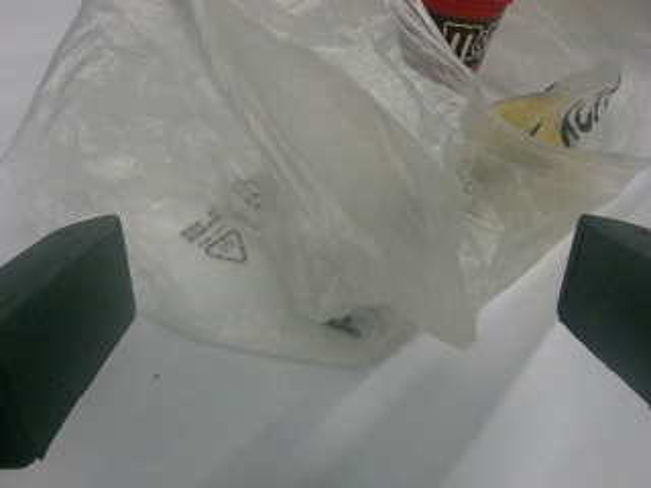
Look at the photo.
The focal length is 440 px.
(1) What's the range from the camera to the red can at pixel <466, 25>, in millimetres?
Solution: 230 mm
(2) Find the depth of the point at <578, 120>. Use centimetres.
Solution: 24.4 cm
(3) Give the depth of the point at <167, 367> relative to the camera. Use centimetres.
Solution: 14.6 cm
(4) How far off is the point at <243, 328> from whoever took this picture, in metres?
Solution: 0.159 m
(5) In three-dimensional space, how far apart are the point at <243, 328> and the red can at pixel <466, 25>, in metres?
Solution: 0.191 m
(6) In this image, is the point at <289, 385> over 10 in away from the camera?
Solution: nope
